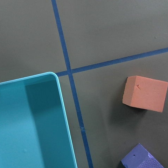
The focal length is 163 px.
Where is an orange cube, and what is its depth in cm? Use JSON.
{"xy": [145, 94], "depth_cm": 31.2}
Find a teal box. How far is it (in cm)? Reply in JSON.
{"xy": [8, 123], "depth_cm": 37.9}
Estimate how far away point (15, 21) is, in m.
0.375
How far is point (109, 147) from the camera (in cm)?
37.5
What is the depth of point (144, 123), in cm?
37.2
